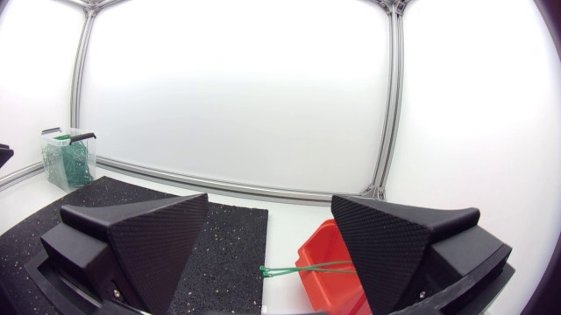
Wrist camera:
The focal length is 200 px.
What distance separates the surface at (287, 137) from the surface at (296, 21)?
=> 38.6 cm
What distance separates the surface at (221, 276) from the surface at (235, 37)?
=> 63.7 cm
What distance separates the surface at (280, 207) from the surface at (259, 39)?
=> 52.7 cm
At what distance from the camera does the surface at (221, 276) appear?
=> 27.7 cm
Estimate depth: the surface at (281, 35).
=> 55.8 cm
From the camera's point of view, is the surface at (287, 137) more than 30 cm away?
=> Yes
